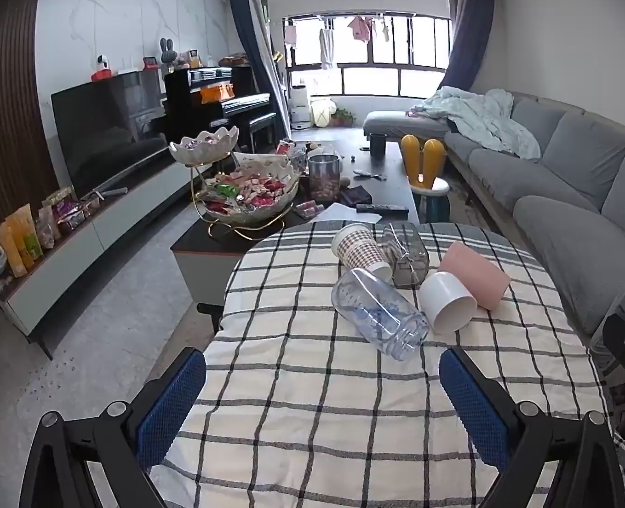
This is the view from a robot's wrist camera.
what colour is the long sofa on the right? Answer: grey
Quick sanity check: the pink cup at (478, 274) more than 30 in out from the camera? True or false? Answer: false
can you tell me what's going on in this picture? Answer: a two-fingered gripper is facing a few cups and clear containers lying on a checked cloth in a living room with a sofa, a tv and a bowl of sweets.
Now find how far the pink cup at (478, 274) is from the spot at pixel (364, 158). Answer: 42.8 in
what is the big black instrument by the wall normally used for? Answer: playing music
